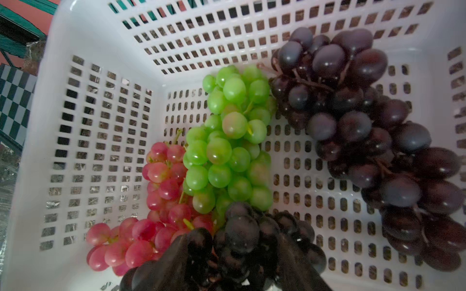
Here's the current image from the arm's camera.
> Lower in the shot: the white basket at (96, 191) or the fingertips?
the fingertips
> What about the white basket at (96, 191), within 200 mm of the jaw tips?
yes
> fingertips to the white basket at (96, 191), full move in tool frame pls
139 mm to the left, 23 mm down, 68 mm forward
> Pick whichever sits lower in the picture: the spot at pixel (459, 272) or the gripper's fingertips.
the spot at pixel (459, 272)
